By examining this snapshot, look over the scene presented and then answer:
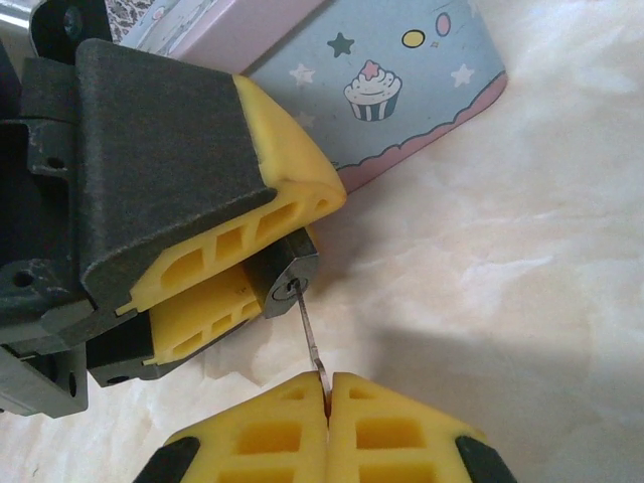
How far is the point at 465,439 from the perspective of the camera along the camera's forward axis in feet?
0.207

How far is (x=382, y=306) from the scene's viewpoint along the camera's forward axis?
117 millimetres

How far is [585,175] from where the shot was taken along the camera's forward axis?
0.097 m

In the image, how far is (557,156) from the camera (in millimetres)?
104

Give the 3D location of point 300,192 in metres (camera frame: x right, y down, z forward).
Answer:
(-0.005, -0.012, 0.090)

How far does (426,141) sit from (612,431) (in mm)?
96

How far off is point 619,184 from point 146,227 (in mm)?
103

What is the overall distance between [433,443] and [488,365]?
3.5cm

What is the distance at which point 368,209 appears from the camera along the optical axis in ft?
0.461

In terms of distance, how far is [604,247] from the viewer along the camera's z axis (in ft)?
0.284

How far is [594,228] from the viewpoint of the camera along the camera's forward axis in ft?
0.294

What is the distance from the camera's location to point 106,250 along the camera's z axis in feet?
0.214

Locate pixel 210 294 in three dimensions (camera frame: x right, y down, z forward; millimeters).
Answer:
(-32, 14, 113)

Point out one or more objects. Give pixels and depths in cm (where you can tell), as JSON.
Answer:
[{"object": "padlock", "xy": [290, 282], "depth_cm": 10.8}, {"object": "key", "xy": [311, 337]}]

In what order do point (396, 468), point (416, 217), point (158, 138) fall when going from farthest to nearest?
1. point (416, 217)
2. point (158, 138)
3. point (396, 468)

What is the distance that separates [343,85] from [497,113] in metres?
0.049

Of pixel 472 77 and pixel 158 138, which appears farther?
pixel 472 77
